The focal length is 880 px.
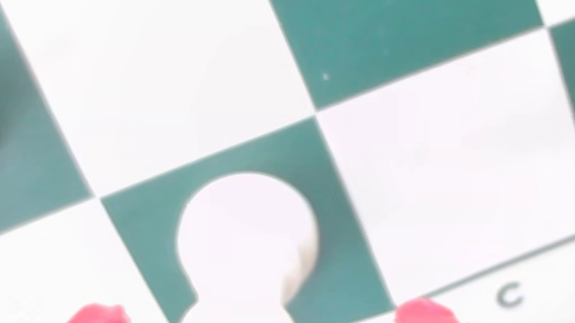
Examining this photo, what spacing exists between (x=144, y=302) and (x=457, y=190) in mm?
55

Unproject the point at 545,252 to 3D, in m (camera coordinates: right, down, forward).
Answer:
(0.043, 0.015, 0.139)

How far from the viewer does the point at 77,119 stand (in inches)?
5.14

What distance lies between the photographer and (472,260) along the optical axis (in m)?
0.139

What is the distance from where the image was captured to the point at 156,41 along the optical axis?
0.126 metres

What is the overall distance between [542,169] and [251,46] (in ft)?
0.163

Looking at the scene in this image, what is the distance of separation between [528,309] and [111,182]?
0.073 meters

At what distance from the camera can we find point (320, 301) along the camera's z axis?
0.142 m

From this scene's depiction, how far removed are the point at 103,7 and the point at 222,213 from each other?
1.40 inches

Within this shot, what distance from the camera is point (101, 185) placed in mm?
135

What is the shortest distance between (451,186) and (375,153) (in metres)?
0.013

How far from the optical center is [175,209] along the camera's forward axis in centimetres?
13.6

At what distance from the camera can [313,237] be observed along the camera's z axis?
0.134 metres

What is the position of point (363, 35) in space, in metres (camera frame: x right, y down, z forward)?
(0.011, -0.018, 0.125)

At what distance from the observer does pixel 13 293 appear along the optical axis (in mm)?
143

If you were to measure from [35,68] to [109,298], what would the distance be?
0.135ft

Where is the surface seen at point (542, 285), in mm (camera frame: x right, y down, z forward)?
(43, 21, 141)

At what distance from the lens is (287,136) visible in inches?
5.17
